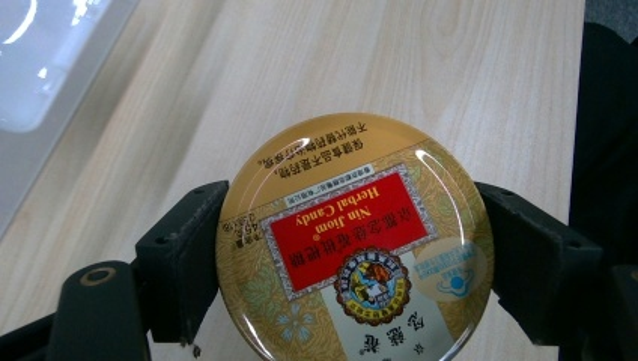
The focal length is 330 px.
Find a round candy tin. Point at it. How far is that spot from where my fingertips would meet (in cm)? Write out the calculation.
Where the fingertips would meet: pixel (346, 202), depth ~ 11.4 cm
Round candy tin: pixel (355, 251), depth ~ 7.7 cm
Forward = object depth - fingertip depth = 7.7 - 11.4 = -3.7 cm
Right of the fingertips ~ -0.1 cm
Down from the fingertips ~ 0.9 cm
Straight-line distance = sqrt(forward**2 + right**2 + down**2) = sqrt((-3.7)**2 + (-0.1)**2 + 0.9**2) = 3.8 cm
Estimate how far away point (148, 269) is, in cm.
6.5
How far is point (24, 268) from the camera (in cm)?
14.1
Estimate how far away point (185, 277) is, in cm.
6.8
